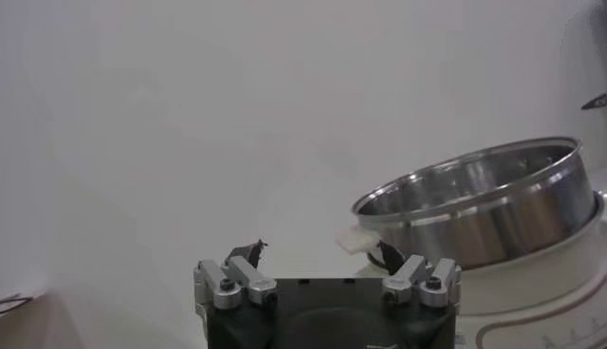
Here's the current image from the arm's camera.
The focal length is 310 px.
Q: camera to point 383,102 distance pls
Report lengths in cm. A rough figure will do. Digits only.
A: 75
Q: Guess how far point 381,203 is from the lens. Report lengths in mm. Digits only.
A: 537
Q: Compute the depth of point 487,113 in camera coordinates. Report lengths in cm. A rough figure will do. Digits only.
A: 80
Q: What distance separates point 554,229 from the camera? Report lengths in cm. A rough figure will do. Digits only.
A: 31
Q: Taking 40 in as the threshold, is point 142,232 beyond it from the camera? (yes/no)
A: no
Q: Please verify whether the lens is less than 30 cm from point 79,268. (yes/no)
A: no
